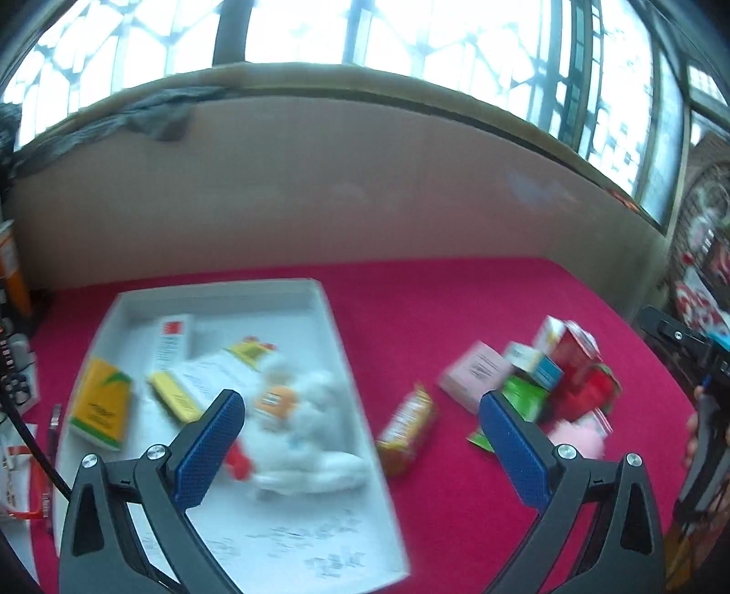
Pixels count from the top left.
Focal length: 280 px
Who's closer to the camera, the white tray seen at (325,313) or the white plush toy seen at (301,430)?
The white plush toy is in front.
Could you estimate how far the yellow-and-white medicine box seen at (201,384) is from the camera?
Roughly 17.4 cm.
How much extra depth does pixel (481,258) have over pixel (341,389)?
34.0 cm.
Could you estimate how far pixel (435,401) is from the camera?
Close to 25.4 cm.
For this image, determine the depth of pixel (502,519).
Roughly 15.8 cm from the viewpoint.
